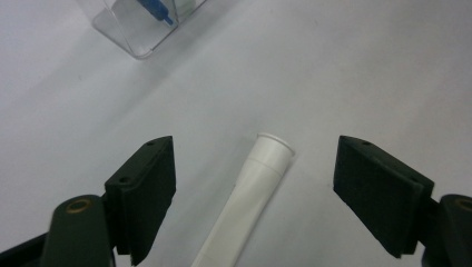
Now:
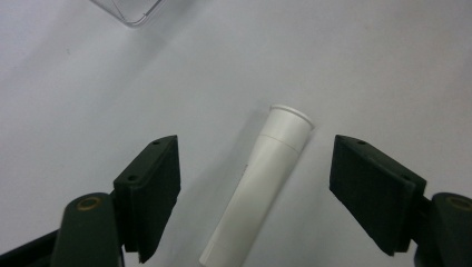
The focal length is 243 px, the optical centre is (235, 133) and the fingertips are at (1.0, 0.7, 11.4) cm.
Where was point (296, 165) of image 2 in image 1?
[279, 186]
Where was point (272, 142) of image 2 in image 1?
[258, 165]
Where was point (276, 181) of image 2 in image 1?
[261, 200]
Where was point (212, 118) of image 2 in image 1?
[204, 142]
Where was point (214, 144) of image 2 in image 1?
[206, 165]
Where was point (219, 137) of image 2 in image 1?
[211, 159]
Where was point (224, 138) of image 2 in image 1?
[215, 160]
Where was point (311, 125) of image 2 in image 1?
[292, 152]
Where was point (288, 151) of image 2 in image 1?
[272, 174]
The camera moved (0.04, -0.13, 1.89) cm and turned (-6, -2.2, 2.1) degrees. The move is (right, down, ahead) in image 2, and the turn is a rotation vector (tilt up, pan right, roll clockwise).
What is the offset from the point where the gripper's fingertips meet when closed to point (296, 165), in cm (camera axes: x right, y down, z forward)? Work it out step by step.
Same point in image 1: (279, 186)
Lens distortion: small
Without the rotation = (279, 186) rotated by (6, 2.2, -2.1) degrees = (289, 158)
Disparity in x = 289 - 296 = -7 px, too small to triangulate
Depth ≈ 14.3 cm
Right of the camera = (x - centre x) × depth / focal length = (296 - 235) × 14.3 / 243 = 3.6 cm
Down from the camera = (y - centre y) × depth / focal length = (165 - 133) × 14.3 / 243 = 1.9 cm
From the fingertips = (right, down, depth) - fingertips = (3.6, 1.9, 14.3) - (1.0, 0.7, 11.4) = (2.6, 1.2, 2.9) cm
Between the fingers? no
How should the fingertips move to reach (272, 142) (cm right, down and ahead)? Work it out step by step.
Same point in image 1: (258, 165)
Lens distortion: small
Without the rotation = (258, 165) rotated by (6, 2.2, -2.1) degrees = (268, 138)
Disparity in x = 268 - 272 = -4 px, too small to triangulate
Depth ≈ 12.2 cm
Right of the camera = (x - centre x) × depth / focal length = (272 - 235) × 12.2 / 243 = 1.9 cm
Down from the camera = (y - centre y) × depth / focal length = (142 - 133) × 12.2 / 243 = 0.5 cm
From the fingertips = (right, down, depth) - fingertips = (1.9, 0.5, 12.2) - (1.0, 0.7, 11.4) = (0.9, -0.2, 0.8) cm
Between the fingers? maybe
